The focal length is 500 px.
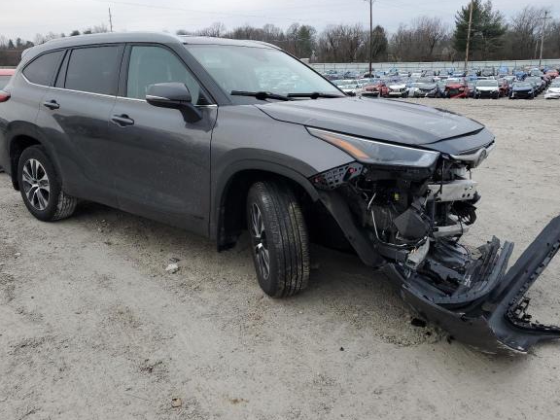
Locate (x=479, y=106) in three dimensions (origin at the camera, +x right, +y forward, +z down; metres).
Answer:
(8.84, 22.19, -4.58)

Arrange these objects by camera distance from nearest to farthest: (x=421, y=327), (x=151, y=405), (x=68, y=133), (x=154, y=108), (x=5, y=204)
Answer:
(x=151, y=405) → (x=421, y=327) → (x=154, y=108) → (x=68, y=133) → (x=5, y=204)

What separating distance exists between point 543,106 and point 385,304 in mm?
20721

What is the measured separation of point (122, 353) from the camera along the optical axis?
3.02 m

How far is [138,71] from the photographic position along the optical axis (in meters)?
4.17

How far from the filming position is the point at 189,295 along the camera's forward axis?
3.76m

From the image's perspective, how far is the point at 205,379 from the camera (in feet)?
9.11

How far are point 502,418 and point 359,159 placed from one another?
4.95ft

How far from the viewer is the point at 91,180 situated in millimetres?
4549

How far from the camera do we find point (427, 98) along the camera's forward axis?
3402 cm

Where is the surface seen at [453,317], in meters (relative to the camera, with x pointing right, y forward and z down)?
(0.92, 2.64, 0.57)

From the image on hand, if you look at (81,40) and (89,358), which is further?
(81,40)

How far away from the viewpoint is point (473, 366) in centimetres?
286

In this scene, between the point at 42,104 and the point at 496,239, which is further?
the point at 42,104

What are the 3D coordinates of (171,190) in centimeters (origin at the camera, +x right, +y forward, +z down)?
(-84, 387, -15)

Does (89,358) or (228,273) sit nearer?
(89,358)

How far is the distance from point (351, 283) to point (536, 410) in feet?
5.39

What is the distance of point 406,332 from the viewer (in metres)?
3.21

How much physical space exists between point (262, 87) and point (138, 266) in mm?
1836

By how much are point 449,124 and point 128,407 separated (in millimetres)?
2590

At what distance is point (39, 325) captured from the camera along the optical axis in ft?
11.0

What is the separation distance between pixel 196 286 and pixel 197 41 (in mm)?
1970

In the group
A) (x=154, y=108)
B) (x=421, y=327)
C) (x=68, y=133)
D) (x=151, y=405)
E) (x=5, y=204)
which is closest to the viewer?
(x=151, y=405)
